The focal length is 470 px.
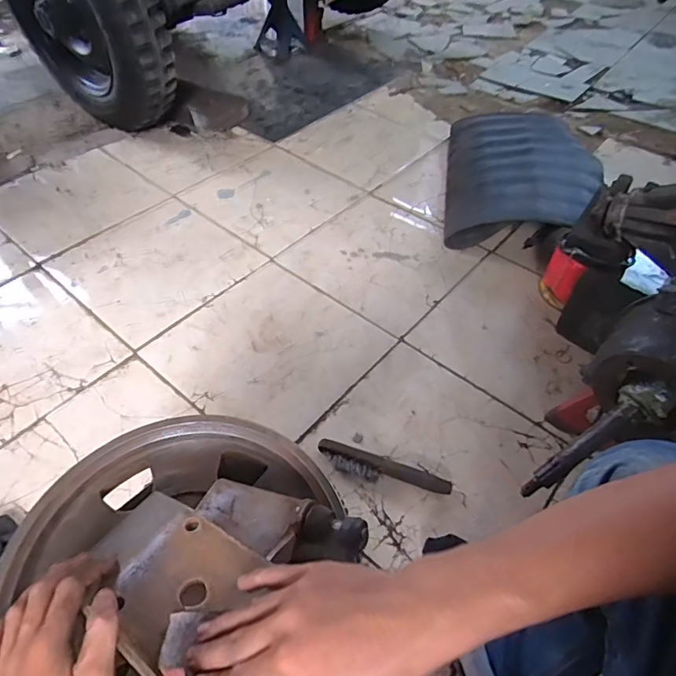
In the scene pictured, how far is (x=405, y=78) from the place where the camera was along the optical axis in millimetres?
1848

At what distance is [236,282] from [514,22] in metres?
1.957

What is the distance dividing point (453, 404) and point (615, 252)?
1.510 feet

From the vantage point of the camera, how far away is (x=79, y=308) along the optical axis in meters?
1.086

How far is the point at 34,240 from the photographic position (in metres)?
1.249

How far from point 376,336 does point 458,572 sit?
79.4cm

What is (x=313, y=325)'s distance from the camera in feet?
3.545

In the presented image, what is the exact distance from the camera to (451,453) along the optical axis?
2.906ft

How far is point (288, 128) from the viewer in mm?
1654

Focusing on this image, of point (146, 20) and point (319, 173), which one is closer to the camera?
point (146, 20)

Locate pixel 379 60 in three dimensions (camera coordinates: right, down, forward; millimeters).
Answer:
(169, -1135, 1939)

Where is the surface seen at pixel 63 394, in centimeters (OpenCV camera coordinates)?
(-54.6, 11.3, 94.3)

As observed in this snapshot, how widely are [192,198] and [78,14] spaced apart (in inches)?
23.40

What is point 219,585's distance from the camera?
0.367 meters

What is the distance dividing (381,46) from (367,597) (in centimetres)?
223.0

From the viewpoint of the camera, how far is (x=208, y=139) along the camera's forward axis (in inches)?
62.80

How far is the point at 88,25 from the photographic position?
4.456 ft

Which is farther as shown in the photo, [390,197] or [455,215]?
[390,197]

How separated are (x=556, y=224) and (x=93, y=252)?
1188 millimetres

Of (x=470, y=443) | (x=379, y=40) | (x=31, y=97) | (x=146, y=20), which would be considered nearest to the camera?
(x=470, y=443)

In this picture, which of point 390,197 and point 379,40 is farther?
point 379,40

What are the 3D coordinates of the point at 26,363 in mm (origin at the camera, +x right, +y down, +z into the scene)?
(-647, 53, 986)

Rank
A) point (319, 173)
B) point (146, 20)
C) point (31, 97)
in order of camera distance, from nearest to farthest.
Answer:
point (146, 20) < point (319, 173) < point (31, 97)
